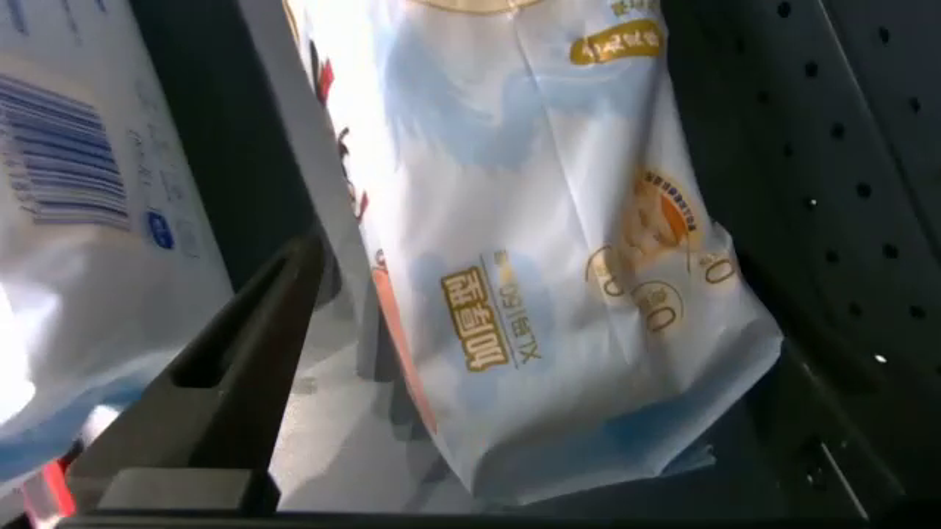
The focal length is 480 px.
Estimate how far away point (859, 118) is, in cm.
17.1
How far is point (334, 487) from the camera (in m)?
0.181
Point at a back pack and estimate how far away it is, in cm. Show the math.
Pixel: (559, 252)
Endpoints: (373, 271), (690, 164)
Apparent span = √((690 − 373)² + (271 − 164)²) = 335 px
Actual span ≈ 6.3 cm
Depth = focal length × actual span ÷ apparent span = 480 × 6.3 ÷ 335 = 9.0 cm
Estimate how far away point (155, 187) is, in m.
0.119
